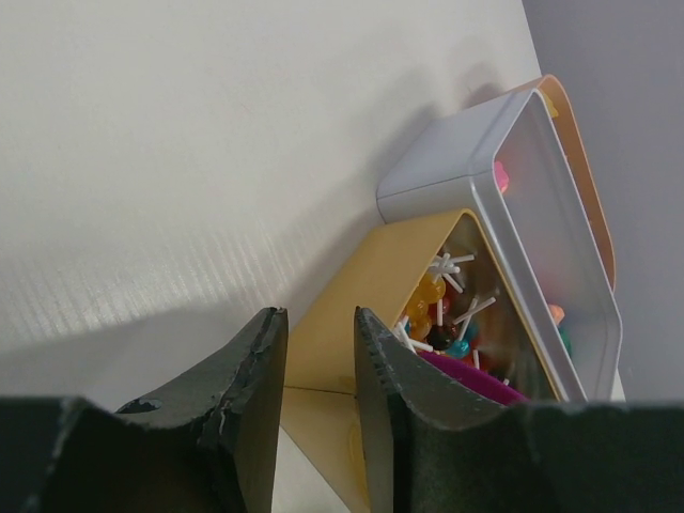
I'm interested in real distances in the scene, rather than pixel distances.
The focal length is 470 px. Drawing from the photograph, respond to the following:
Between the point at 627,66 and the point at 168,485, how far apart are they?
59.0 centimetres

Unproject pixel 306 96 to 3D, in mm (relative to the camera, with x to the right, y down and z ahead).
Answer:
(-17, -74, 215)

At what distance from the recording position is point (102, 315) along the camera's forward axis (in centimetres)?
13.7

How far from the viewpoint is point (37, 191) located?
0.128 metres

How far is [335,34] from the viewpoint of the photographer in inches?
9.27

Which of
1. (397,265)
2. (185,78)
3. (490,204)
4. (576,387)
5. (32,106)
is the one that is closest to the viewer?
(32,106)

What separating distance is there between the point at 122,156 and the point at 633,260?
0.591 metres

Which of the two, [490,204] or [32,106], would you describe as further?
[490,204]

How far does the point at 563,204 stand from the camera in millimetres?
304

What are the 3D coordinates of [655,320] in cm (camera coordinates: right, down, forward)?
(38.2, 7.8, 57.5)

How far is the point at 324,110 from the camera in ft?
0.733

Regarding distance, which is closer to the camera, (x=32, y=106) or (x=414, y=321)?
(x=32, y=106)

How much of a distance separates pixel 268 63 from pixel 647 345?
60.5 cm

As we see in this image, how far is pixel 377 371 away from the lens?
9.1 centimetres

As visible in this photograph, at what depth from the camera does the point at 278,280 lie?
19.0 cm

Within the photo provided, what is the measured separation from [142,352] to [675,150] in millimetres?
562

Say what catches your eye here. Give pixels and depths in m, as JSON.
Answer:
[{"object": "yellow tray", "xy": [367, 289], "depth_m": 0.192}]

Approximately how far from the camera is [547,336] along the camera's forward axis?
24.9cm
